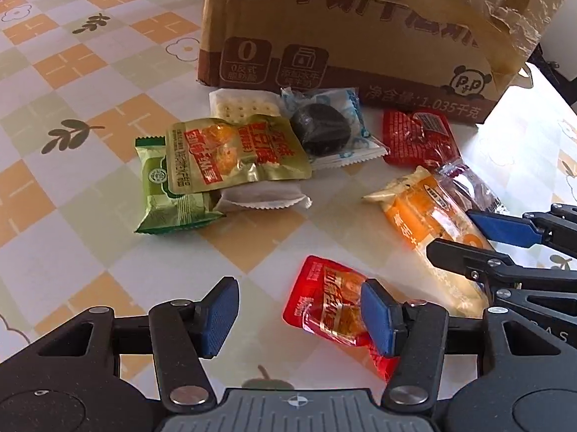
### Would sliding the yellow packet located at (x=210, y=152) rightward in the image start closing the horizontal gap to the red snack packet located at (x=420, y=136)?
Yes

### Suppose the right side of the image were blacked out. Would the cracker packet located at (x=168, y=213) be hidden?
No

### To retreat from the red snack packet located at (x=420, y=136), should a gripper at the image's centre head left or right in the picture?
Left

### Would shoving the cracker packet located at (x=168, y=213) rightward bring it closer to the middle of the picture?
Yes

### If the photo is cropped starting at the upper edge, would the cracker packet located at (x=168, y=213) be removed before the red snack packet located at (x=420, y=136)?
No

